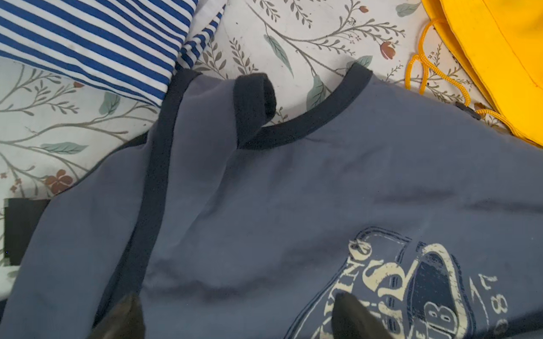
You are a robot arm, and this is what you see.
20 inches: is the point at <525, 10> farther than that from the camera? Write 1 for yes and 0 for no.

0

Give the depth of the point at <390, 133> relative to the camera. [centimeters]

25.4 centimeters

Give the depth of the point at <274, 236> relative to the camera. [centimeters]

21.8 centimeters

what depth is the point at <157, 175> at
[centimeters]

18.5 centimeters

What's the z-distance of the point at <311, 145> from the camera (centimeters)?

23.4 centimeters

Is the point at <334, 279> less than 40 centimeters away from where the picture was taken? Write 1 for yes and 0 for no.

1

